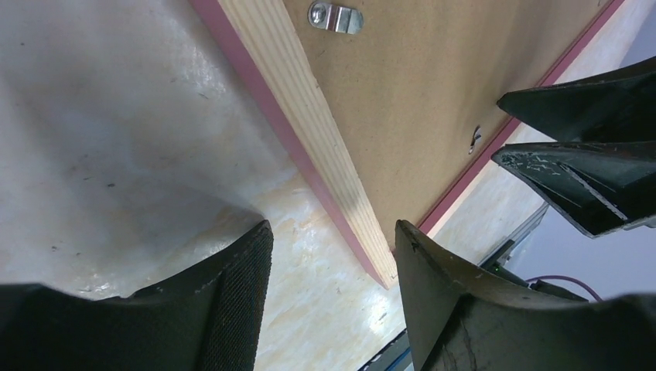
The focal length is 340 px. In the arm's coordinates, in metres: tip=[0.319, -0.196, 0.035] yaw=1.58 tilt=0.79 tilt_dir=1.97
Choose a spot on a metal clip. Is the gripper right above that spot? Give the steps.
Metal clip: at (331, 17)
Going straight down, the gripper lands at: (303, 207)
Offset right in the image ≈ 0.009 m
Offset up in the image ≈ 0.084 m
Image right, in the arm's axes = (cos(yaw), sin(yaw)) = (cos(1.58), sin(1.58)) = (-0.009, 1.000)
Image up, in the arm's axes = (-sin(yaw), cos(yaw)) = (-1.000, -0.009)
Move = offset right × image right + offset up × image up = 0.009 × (-0.009, 1.000) + 0.084 × (-1.000, -0.009) = (-0.084, 0.008) m
Target = tip + move = (0.319, -0.196) + (-0.084, 0.008) = (0.235, -0.188) m
Distance to move = √((-0.084)² + 0.008²) = 0.084 m
Lined up (within 0.02 m)? 0.084 ≥ 0.02, so no
